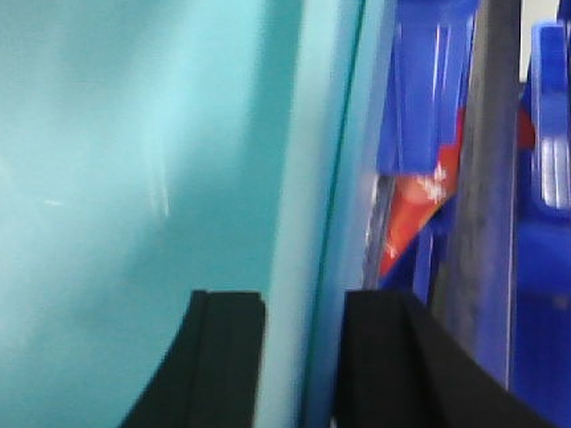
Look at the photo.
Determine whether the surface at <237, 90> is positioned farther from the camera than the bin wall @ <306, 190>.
yep
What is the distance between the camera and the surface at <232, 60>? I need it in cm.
roughly 21.4 cm
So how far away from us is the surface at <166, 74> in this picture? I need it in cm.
roughly 20.9 cm
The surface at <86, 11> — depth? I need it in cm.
roughly 21.6 cm
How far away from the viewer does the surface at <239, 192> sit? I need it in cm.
roughly 21.5 cm
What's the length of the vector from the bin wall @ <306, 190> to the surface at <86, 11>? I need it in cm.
roughly 12.8 cm
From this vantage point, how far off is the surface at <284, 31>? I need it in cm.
roughly 22.4 cm
